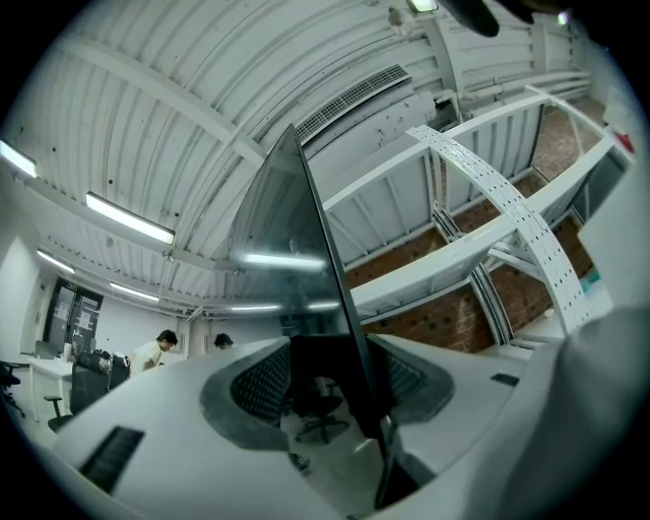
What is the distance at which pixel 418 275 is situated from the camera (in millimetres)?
351

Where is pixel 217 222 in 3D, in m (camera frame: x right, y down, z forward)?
(-1.413, -0.488, 1.744)

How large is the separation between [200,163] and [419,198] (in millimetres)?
1856

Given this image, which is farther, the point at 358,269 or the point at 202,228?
the point at 202,228

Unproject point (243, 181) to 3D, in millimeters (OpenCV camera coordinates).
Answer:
(-861, -829, 1392)

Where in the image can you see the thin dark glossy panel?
(305, 264)

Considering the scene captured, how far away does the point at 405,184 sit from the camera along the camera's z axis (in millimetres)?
619

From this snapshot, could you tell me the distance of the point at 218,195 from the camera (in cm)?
143.9

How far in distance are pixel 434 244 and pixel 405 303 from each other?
442 mm

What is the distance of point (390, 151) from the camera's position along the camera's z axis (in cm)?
108.8

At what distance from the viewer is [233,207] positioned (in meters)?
1.620

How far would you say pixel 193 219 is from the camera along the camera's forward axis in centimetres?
158.0

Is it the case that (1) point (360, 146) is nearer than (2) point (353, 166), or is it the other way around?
(1) point (360, 146)

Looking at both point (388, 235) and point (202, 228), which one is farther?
point (202, 228)

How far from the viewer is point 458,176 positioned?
0.598 meters

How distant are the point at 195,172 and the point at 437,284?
2190mm

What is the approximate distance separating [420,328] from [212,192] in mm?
2239

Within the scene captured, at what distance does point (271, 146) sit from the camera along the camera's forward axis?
1.183 m
